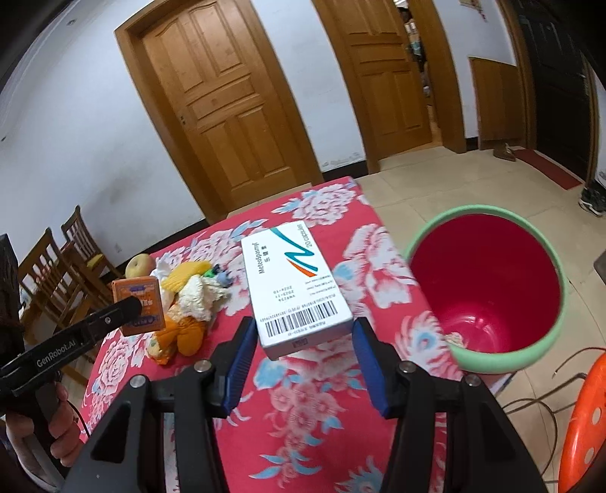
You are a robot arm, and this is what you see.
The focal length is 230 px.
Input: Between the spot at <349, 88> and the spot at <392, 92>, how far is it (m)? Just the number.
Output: 0.57
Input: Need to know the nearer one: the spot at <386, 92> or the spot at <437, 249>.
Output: spot at <437, 249>
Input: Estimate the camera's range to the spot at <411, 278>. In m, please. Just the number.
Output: 0.22
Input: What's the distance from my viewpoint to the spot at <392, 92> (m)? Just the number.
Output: 1.46
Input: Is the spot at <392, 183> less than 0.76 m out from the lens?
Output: No
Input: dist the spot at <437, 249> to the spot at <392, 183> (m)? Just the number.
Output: 1.31
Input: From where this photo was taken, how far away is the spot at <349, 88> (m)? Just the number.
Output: 1.21
